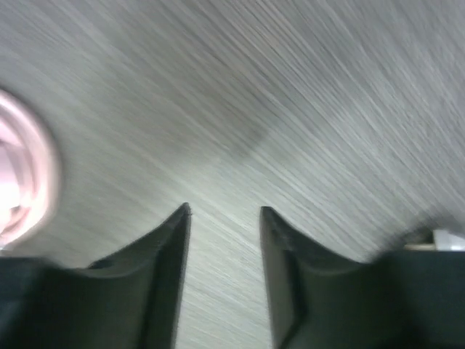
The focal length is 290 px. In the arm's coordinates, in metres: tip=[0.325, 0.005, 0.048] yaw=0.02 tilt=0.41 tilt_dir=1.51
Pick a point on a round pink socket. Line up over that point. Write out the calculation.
Round pink socket: at (30, 166)
Spot straight below the gripper: (224, 176)
Error right in the image ~ -0.115 m
Error up in the image ~ 0.013 m
Image right, in the arm's axes = (cos(yaw), sin(yaw)) = (cos(0.02), sin(0.02)) = (1.000, 0.020)
Image up, in the arm's axes = (-sin(yaw), cos(yaw)) = (-0.020, 1.000)
Move = error right * image right + error up * image up = -0.115 * (1.000, 0.020) + 0.013 * (-0.020, 1.000) = (-0.115, 0.011) m
Goal = tip + move = (0.325, 0.005) + (-0.115, 0.011) = (0.210, 0.016) m
Distance to move = sqrt((-0.115)**2 + 0.011**2) = 0.116 m
Lined up before the move (within 0.02 m)? 0.116 >= 0.02, so no
